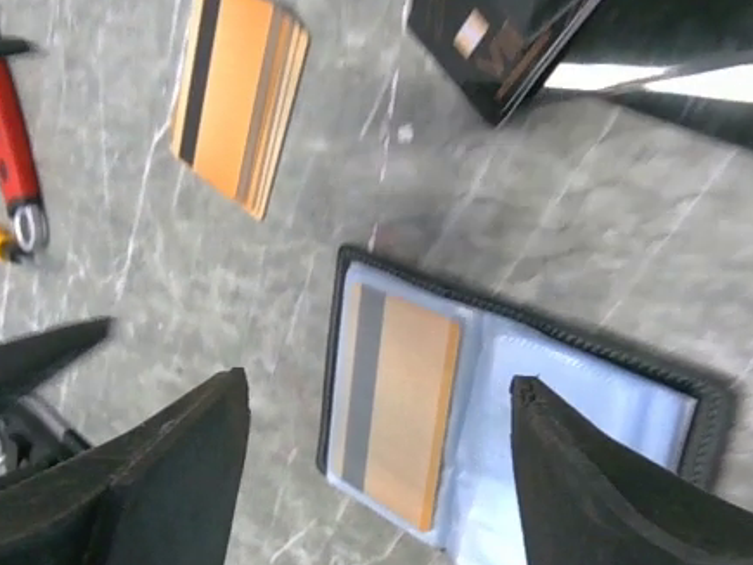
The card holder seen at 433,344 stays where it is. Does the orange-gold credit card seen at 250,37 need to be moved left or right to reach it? right
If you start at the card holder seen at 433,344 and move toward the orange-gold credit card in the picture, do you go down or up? up
